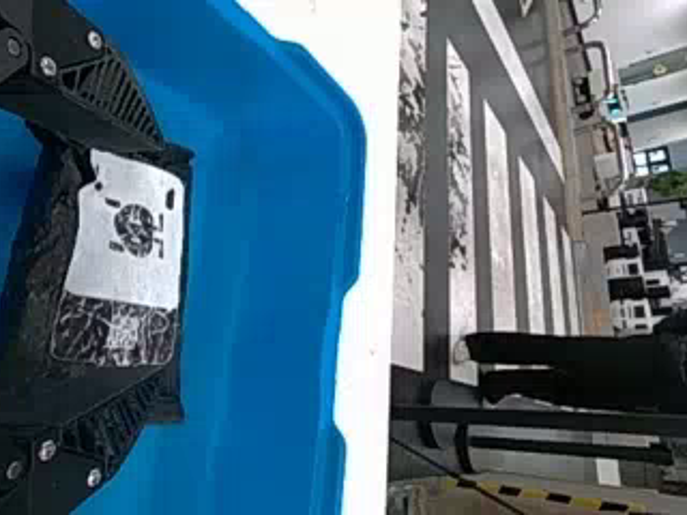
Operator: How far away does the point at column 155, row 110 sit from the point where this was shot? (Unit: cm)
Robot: ~26.3 cm.
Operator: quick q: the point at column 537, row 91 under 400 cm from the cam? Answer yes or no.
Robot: No.
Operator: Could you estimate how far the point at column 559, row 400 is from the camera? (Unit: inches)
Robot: ~99.0 in.
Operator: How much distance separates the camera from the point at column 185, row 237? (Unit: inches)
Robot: ~9.1 in.
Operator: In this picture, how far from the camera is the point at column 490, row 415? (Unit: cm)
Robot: ~142.4 cm.
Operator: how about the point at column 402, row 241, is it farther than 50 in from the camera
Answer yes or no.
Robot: Yes.
